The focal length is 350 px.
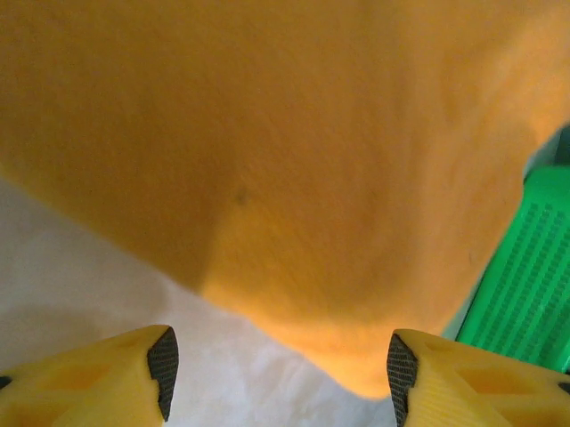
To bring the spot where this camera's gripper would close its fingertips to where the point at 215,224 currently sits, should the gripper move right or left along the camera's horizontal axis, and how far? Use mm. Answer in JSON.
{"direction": "left", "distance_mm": 19}

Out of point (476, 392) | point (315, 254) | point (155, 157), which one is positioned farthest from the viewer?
point (315, 254)

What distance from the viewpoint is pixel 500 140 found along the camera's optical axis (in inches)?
9.85

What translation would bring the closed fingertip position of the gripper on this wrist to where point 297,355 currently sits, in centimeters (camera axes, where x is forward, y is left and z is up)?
(7.2, -0.8, -3.2)

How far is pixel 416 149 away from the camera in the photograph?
0.170 meters

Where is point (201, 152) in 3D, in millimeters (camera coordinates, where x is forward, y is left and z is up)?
(92, 20, 17)

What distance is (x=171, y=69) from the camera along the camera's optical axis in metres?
0.079

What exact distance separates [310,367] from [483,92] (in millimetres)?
183

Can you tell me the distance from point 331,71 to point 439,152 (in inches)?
4.05

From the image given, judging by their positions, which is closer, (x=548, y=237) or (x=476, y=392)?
(x=476, y=392)

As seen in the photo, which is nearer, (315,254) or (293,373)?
(315,254)

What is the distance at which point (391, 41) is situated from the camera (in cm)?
12.8

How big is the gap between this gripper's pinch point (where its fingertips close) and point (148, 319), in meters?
0.038

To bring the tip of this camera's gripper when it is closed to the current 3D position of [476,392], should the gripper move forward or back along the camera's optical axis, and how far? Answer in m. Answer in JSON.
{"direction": "back", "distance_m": 0.033}

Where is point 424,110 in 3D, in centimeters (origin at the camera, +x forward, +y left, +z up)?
(16.3, -6.8, 5.0)

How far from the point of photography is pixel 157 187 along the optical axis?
86 millimetres

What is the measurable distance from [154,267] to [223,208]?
0.025 m

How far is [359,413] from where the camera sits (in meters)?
0.268

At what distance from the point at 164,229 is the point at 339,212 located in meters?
0.075

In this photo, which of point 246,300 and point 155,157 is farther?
point 246,300

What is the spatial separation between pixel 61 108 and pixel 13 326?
0.047 m

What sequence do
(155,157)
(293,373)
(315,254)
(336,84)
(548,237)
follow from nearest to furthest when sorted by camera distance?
(155,157) < (336,84) < (315,254) < (293,373) < (548,237)

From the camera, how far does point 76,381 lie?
73mm

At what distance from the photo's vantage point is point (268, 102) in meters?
0.101

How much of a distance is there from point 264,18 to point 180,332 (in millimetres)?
92

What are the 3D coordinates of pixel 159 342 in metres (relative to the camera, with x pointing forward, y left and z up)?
(0.082, 0.028, -0.030)

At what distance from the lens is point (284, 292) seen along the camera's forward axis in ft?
0.434
